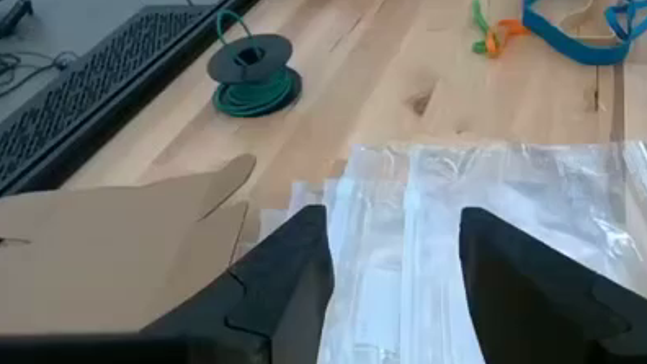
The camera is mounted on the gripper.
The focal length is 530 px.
Checking the point at (446, 159) against the point at (8, 265), the one with less depth is the point at (8, 265).
Checking the point at (20, 62) against the point at (244, 128), the one with less depth is the point at (244, 128).
Checking the point at (149, 98) against the point at (291, 141), the one with less depth is the point at (291, 141).
